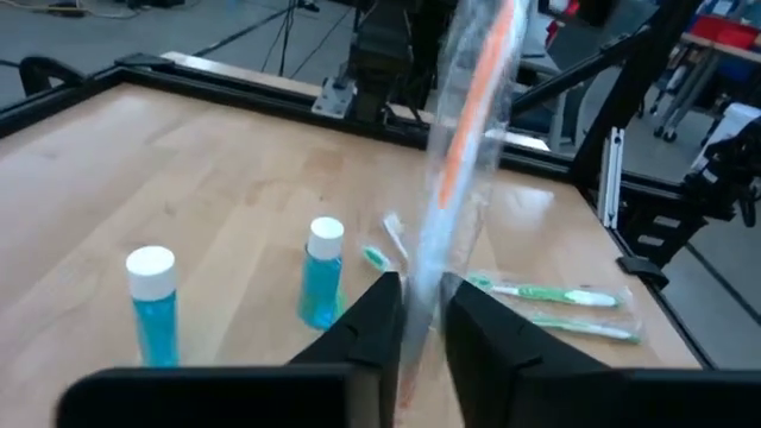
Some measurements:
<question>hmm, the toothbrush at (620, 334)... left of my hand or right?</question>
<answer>Right.</answer>
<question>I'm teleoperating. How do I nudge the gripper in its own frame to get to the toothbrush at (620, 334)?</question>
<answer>Right by 0.211 m, then down by 0.170 m, then forward by 0.204 m.</answer>
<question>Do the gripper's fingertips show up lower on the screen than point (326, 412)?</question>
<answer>No.</answer>
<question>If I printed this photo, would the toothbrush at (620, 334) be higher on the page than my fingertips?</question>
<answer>No.</answer>
